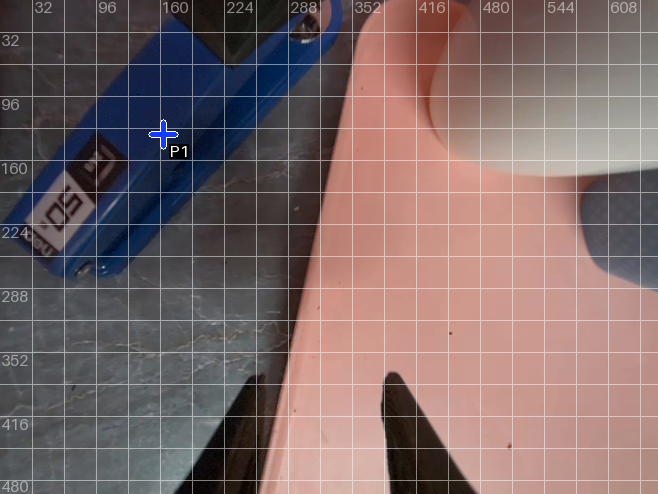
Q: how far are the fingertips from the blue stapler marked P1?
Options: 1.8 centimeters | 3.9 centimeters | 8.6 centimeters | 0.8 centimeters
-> 8.6 centimeters
